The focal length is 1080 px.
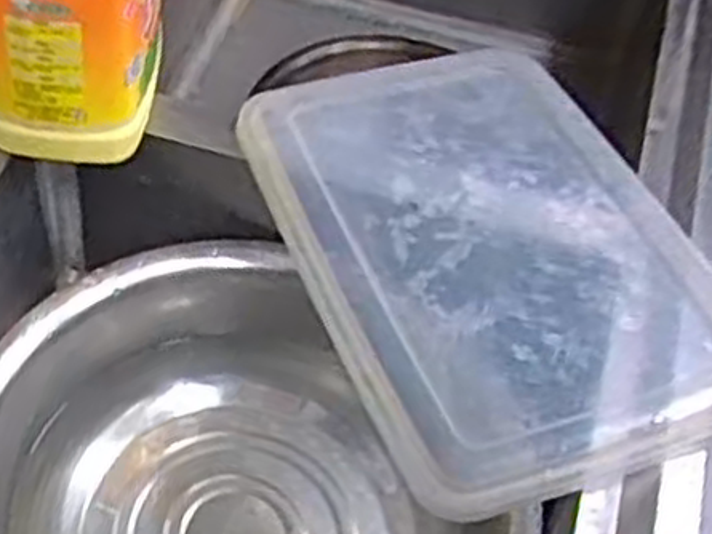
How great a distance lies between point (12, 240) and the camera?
956 millimetres

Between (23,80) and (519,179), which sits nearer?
(23,80)

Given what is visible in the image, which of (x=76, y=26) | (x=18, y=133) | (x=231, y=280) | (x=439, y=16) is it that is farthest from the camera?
(x=439, y=16)

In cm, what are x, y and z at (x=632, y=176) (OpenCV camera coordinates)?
(23.1, -7.5, 96.3)

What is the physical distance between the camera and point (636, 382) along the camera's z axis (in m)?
0.810

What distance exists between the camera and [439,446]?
2.502 feet

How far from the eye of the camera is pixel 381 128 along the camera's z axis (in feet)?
3.152

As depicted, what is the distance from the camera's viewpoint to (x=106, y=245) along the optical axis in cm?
102.9

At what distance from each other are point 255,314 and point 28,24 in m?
0.365

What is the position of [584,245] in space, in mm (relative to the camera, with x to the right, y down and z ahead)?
(180, -16, 900)

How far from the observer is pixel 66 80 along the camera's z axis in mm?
841

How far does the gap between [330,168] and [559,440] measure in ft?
0.995

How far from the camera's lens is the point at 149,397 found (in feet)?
3.336

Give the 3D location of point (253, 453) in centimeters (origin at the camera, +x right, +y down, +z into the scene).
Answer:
(-9.9, 18.0, 102.6)

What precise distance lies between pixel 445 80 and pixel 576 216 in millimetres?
197

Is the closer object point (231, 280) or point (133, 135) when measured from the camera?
point (133, 135)

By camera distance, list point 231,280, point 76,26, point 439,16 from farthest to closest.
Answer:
point 439,16 > point 231,280 > point 76,26

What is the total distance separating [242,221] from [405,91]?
7.48 inches

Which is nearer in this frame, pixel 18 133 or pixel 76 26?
pixel 76 26

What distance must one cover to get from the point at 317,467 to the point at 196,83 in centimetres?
56.7

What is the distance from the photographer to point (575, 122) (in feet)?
3.225

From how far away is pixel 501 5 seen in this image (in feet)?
5.005

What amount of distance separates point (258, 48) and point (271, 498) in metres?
0.663
